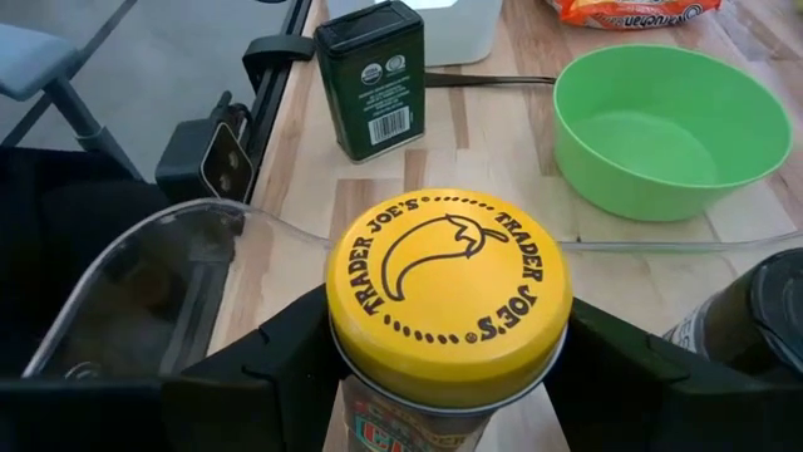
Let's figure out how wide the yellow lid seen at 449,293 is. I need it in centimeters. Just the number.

4.5

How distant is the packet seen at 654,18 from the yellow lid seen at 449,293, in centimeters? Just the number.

38.4

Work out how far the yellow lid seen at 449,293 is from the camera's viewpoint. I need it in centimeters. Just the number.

7.5

